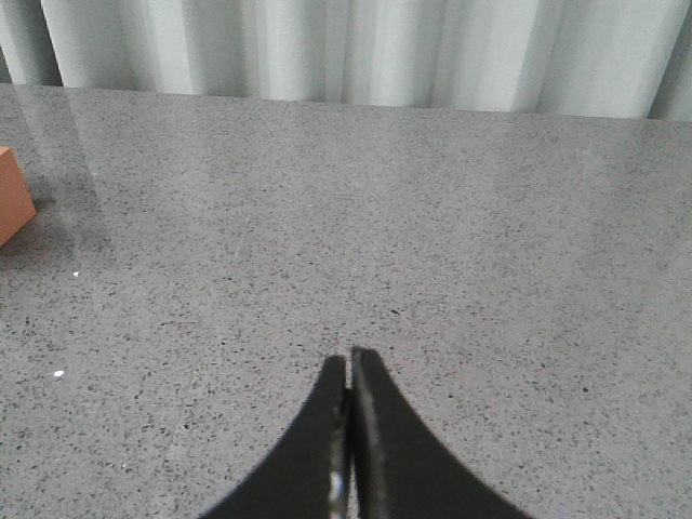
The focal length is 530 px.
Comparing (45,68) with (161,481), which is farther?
(45,68)

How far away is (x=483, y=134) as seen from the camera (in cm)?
60.4

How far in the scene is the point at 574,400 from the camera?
0.318m

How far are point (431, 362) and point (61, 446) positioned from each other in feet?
0.700

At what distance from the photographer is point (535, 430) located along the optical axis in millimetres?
301

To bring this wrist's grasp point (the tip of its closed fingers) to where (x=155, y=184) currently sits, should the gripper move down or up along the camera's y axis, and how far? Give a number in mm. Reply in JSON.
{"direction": "up", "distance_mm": 89}

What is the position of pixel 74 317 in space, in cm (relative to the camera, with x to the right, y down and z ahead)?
(-17.7, 4.6, 35.4)

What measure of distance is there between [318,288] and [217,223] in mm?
116

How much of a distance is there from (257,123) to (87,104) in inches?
7.95

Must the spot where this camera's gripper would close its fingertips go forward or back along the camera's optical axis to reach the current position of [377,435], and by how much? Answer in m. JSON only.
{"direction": "back", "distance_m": 0.036}

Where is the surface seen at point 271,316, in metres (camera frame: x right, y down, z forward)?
(-0.048, 0.047, 0.362)

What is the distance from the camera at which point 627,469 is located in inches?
11.20

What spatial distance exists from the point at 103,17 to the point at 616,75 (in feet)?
1.988

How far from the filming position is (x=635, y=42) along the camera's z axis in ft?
1.987

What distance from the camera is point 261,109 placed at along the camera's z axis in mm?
630

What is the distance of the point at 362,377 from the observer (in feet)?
0.326

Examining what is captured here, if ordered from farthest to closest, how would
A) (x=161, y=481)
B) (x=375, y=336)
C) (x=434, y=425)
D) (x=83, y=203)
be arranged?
1. (x=83, y=203)
2. (x=375, y=336)
3. (x=434, y=425)
4. (x=161, y=481)

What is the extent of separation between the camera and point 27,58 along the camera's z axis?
64.8 centimetres

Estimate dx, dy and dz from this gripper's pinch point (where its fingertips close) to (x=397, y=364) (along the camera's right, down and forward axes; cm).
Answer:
(3.1, 4.2, 21.7)

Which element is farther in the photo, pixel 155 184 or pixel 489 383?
pixel 155 184

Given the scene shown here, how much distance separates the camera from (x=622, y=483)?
0.278 metres

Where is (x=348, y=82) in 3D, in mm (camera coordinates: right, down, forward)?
(8, -206, 668)

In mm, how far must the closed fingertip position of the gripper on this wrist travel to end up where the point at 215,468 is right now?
191

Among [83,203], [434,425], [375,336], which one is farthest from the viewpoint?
[83,203]

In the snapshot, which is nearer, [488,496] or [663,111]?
[488,496]

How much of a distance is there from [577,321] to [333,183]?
245 millimetres
